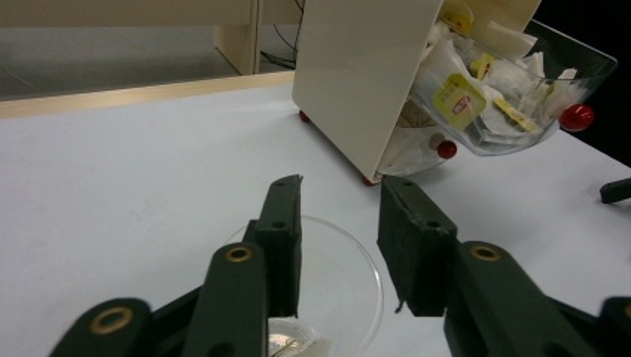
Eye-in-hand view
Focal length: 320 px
Query: I want to know how far point (100, 188) is from point (142, 179). Use cm.
Result: 3.1 cm.
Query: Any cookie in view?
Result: No.
Query: From where this photo was taken, how far away is point (311, 153), in cm?
Result: 34.8 cm.
Query: How far is the yellow sachet near (460, 101) from where the picture was taken, in cm? (Use unknown if it's out of view.)
Result: 21.2 cm.
